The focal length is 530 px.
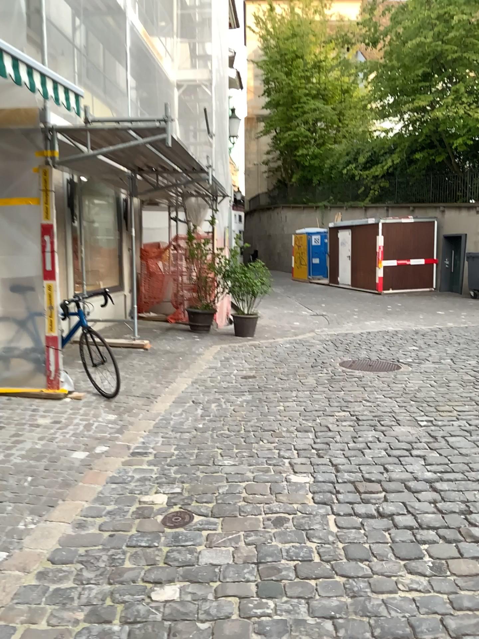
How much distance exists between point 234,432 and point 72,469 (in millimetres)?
1251

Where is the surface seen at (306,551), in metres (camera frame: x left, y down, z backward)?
(-0.31, 1.11, -2.51)

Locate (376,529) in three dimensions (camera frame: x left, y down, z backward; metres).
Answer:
(-0.69, 1.07, -2.70)

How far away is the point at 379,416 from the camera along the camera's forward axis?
444 centimetres

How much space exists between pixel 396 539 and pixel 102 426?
7.93ft

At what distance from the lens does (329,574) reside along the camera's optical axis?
234cm

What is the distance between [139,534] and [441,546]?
4.82ft

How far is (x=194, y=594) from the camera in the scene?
2.23m

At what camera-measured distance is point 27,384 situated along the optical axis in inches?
194

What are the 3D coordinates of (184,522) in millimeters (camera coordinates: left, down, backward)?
(294, 1072, -2797)

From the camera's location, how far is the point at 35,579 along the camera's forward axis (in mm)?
2334

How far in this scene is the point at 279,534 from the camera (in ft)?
8.76

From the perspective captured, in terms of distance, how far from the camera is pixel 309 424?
4.27m

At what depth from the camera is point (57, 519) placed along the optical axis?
2.82 meters

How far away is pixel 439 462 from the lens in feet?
11.4
